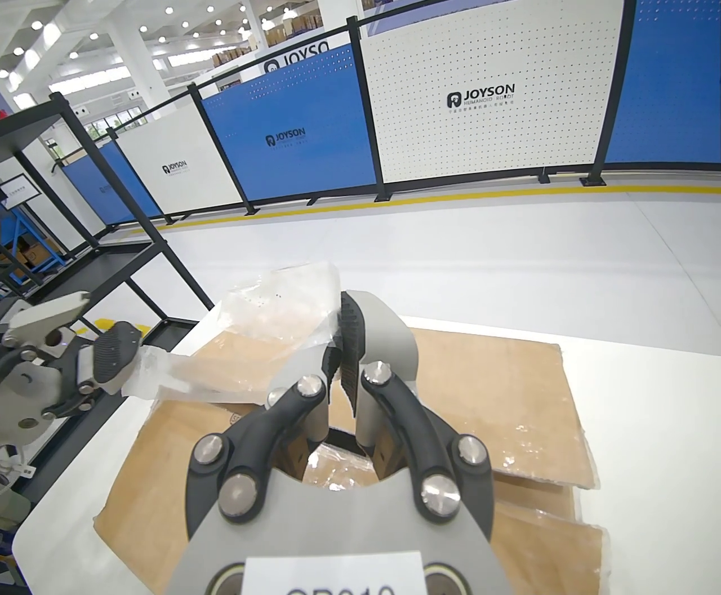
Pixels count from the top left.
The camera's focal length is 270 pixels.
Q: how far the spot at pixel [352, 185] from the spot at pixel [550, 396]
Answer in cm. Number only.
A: 218.6
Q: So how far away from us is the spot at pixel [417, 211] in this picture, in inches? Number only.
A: 77.6
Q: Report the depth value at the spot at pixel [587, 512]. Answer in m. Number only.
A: 0.240
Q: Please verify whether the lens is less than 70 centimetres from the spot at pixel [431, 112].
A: No
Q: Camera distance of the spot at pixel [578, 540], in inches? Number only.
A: 4.6
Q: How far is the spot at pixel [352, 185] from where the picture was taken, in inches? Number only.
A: 84.7
